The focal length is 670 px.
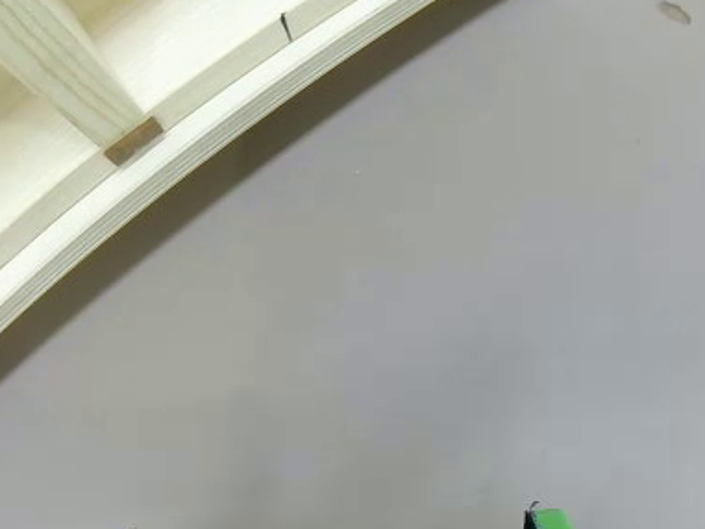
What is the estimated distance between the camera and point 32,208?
0.661 feet

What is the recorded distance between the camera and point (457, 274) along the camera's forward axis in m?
0.245

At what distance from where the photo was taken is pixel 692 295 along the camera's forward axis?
233 mm

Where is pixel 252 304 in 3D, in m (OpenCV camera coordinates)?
(-0.038, 0.015, 0.251)

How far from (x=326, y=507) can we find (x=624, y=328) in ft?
0.421

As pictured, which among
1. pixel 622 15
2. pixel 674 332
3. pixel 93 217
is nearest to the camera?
pixel 93 217

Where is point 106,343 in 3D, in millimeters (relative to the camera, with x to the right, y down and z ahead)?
(-98, 30, 254)

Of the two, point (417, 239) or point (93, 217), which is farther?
point (417, 239)

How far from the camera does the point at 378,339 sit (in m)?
0.243

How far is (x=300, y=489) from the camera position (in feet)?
0.765

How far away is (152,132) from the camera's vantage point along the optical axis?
20.9 cm

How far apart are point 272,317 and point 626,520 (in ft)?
0.498

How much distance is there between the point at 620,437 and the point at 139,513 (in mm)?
184

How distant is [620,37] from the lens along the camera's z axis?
26.1 centimetres

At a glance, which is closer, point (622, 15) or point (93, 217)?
point (93, 217)

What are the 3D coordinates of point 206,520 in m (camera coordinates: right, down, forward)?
(-0.056, 0.095, 0.234)

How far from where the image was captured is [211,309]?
25.2 centimetres

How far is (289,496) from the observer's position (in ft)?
0.765

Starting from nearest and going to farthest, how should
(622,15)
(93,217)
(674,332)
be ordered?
1. (93,217)
2. (674,332)
3. (622,15)

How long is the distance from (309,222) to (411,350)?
0.062 metres

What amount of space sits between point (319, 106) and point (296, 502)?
0.154 metres

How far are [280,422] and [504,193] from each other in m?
0.120

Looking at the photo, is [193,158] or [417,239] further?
[417,239]
